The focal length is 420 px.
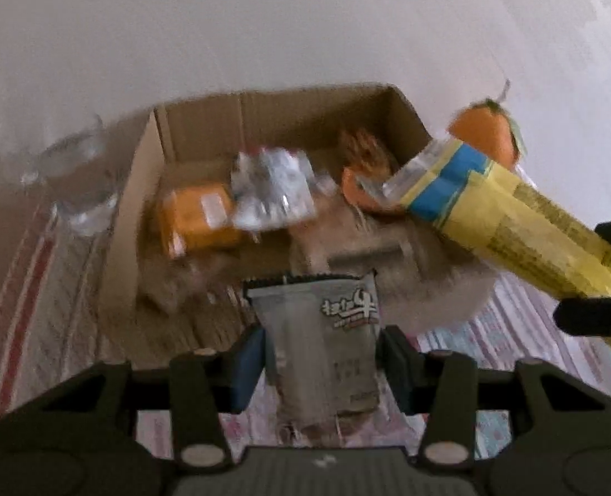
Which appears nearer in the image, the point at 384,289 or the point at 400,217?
the point at 384,289

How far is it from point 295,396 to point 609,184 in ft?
2.311

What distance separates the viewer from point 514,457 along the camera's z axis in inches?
2.17

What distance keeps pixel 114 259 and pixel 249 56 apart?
24.0 centimetres

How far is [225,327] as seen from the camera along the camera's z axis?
0.230 meters

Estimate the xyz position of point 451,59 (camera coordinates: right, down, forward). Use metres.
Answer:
(0.159, -0.207, 0.402)

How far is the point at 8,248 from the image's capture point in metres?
0.484

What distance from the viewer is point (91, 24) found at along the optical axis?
0.318 m

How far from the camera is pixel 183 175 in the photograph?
0.413 meters

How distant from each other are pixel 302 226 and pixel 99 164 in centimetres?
20.7

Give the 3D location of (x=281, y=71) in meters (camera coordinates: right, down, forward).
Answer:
(-0.025, -0.177, 0.390)

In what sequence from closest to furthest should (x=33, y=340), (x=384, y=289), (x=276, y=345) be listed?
(x=276, y=345)
(x=384, y=289)
(x=33, y=340)

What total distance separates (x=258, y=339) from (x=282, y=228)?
8.10 inches

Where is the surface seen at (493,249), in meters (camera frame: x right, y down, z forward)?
(0.076, 0.001, 0.156)

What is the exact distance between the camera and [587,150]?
51.3 cm

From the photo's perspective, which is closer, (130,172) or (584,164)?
(130,172)

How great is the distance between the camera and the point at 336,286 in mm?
152

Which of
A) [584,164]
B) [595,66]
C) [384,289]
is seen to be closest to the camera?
[384,289]

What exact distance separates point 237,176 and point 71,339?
204 mm

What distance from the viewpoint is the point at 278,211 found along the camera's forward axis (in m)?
0.311

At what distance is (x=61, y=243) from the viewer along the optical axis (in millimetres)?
365

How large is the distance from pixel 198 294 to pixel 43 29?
30.9 centimetres
